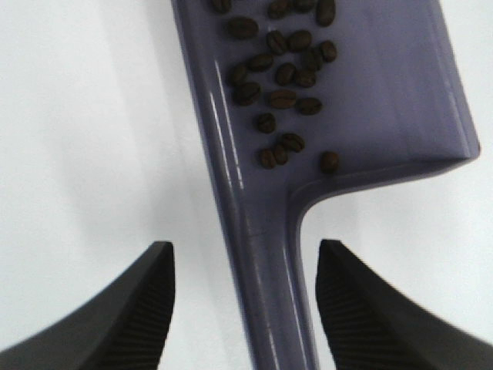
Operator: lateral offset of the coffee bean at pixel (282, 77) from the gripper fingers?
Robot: right 1.7 centimetres
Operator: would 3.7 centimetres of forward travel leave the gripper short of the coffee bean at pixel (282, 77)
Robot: yes
